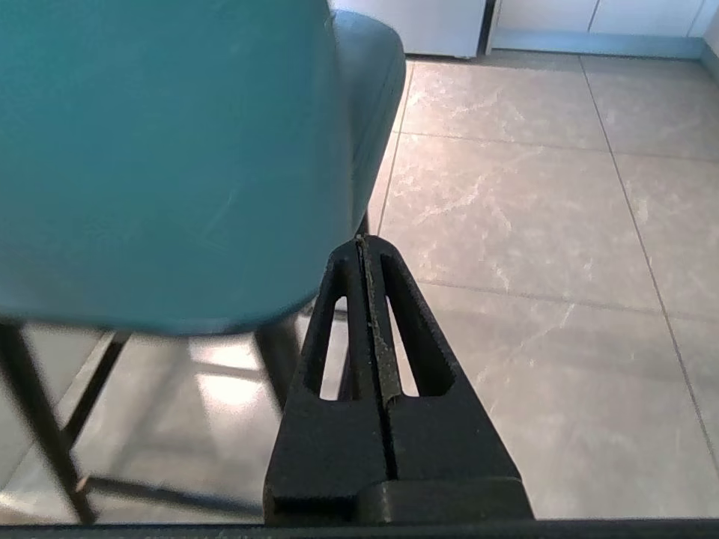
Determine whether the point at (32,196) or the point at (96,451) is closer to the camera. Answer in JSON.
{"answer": "point at (32,196)"}
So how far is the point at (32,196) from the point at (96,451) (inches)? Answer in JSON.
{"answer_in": 29.7}
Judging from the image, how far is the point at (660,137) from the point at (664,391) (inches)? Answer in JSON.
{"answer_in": 36.2}
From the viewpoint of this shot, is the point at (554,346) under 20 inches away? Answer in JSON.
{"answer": false}
